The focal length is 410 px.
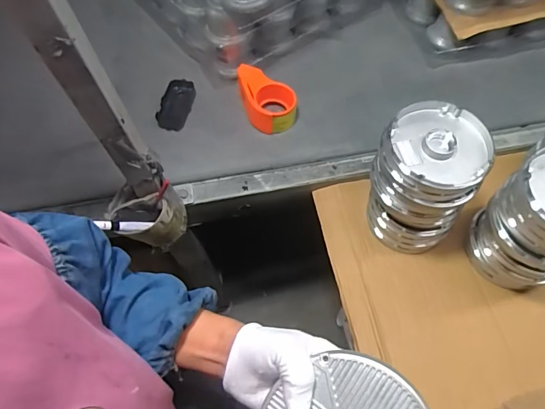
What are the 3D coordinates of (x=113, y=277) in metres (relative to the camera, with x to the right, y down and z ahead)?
(-0.155, 0.071, 0.402)

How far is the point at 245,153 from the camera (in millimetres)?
783

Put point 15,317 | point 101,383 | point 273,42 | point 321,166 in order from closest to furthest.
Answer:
point 15,317 → point 101,383 → point 321,166 → point 273,42

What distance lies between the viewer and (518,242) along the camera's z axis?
1.889 ft

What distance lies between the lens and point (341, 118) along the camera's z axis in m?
0.824

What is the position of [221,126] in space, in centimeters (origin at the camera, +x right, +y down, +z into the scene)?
(-10.0, -15.3, 80.9)

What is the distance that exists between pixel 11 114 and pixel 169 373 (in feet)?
2.177

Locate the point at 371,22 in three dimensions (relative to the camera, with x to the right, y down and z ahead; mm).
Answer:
(226, -417, 933)

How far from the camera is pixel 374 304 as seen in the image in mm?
653

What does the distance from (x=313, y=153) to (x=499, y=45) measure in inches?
19.38

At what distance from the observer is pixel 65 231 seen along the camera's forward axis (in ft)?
1.205

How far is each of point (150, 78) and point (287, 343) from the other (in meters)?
0.696

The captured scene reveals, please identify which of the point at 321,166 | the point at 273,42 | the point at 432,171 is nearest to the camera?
the point at 432,171

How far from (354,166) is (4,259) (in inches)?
23.97

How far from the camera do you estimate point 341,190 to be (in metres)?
0.766

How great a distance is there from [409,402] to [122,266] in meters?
0.296

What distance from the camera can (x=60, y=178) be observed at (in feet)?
2.549

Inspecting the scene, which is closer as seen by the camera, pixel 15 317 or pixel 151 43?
pixel 15 317

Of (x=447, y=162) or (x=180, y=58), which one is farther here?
(x=180, y=58)

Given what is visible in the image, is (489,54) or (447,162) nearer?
(447,162)

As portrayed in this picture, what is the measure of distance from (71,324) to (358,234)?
1.753 feet

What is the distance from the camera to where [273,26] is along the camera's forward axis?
84.0 cm

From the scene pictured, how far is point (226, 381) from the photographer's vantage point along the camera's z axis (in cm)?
35.7
